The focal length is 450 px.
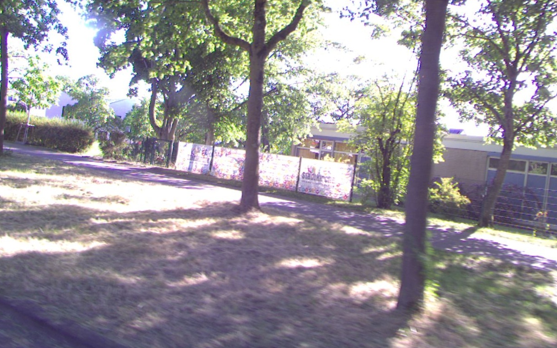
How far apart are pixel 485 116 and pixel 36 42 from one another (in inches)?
699

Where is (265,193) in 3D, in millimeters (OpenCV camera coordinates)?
(-468, 705, 17391)

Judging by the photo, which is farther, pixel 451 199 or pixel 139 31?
pixel 451 199

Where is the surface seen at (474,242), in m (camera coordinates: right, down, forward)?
(4.91, 1.65, 11.28)

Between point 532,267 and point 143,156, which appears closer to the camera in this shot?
point 532,267

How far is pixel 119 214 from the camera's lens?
8.64 metres

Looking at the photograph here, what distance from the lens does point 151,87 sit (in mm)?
25147

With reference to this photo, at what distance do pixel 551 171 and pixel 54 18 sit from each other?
21.4 metres

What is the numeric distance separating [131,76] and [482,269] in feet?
87.7

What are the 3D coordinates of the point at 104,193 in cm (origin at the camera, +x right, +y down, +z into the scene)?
(-440, 47, 1164)

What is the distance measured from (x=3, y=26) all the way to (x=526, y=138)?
19.4 m

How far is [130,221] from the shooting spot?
797 centimetres

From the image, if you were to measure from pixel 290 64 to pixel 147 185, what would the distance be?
9060mm

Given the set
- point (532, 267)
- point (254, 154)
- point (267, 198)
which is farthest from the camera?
point (267, 198)

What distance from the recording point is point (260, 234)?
8.25 meters

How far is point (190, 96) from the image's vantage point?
24.8m

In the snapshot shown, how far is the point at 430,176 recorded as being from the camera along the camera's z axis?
4.51 meters

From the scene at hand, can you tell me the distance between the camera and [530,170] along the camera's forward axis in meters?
22.9

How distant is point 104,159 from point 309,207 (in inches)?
582

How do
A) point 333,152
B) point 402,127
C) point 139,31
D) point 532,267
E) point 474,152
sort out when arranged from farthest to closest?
point 333,152 → point 474,152 → point 402,127 → point 139,31 → point 532,267

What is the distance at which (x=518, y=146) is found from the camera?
17300 mm

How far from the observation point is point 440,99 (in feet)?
14.8

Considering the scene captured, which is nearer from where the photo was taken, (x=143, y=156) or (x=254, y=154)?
(x=254, y=154)
